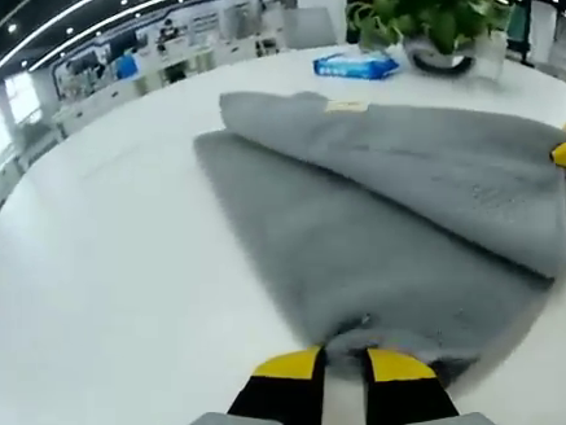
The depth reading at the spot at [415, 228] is 15.8 centimeters.
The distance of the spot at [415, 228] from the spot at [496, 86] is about 63.5 centimeters.
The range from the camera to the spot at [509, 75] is 61.7 centimeters.
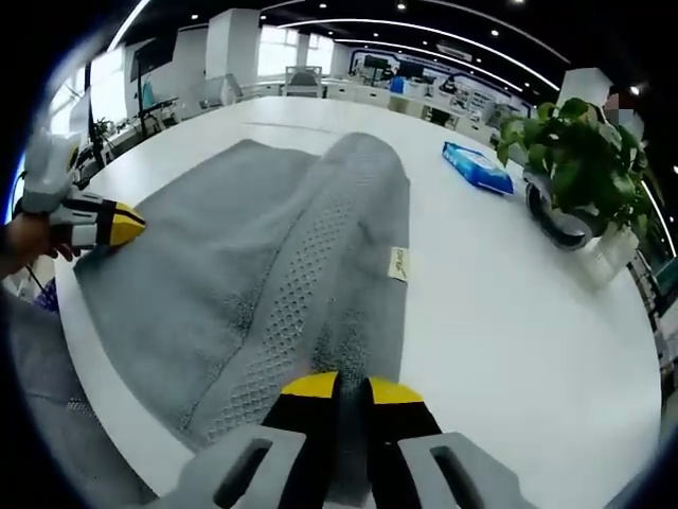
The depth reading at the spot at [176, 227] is 16.6 centimeters.
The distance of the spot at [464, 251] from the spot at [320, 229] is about 15.3 centimeters.
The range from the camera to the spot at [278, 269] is 13.9 centimeters.
